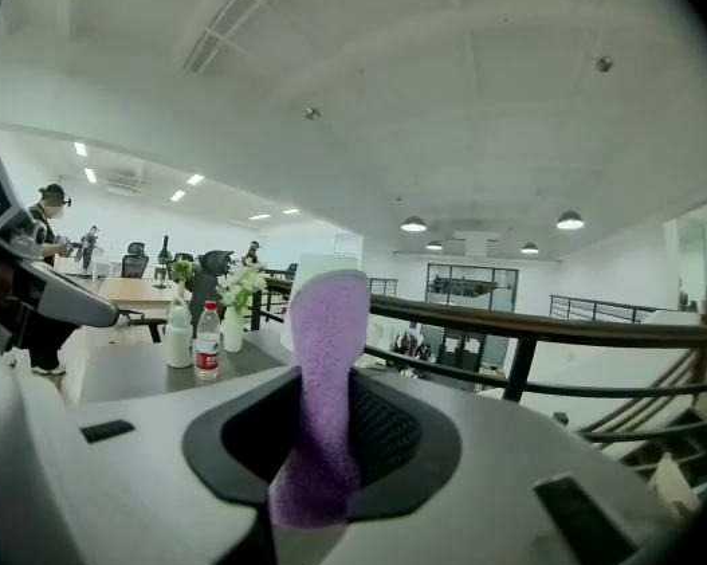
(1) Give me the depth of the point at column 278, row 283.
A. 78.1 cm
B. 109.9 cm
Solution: B. 109.9 cm
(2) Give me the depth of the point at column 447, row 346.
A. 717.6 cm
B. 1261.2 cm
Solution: A. 717.6 cm
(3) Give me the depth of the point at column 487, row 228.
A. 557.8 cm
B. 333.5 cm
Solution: A. 557.8 cm
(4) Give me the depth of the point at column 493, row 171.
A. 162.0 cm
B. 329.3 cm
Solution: B. 329.3 cm
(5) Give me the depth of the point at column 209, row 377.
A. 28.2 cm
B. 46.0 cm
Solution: B. 46.0 cm
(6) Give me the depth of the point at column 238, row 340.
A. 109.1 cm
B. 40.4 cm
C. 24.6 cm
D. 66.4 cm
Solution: D. 66.4 cm
